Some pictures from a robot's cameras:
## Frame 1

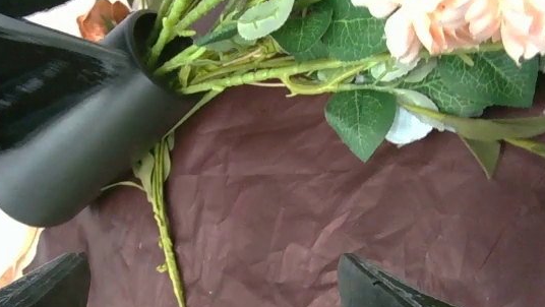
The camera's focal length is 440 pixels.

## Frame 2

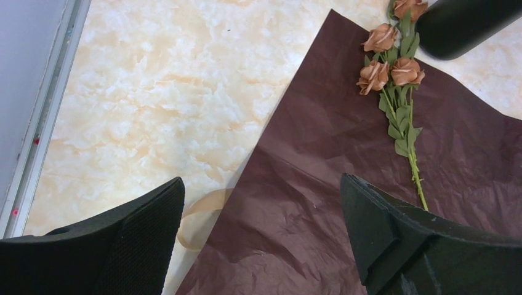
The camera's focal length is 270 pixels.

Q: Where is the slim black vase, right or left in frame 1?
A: left
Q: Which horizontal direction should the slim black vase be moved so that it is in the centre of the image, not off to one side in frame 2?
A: left
